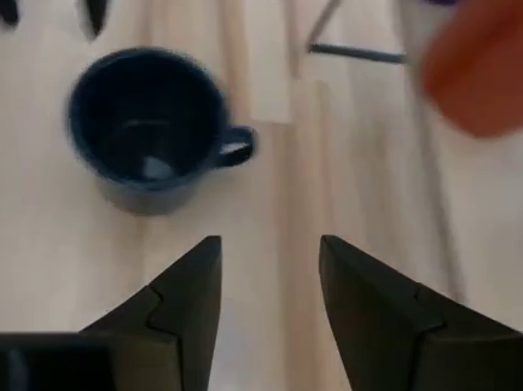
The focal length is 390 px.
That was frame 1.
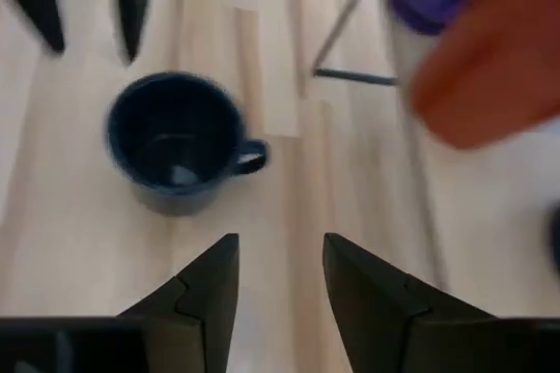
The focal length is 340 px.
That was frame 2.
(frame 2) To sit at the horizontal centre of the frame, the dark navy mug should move right.
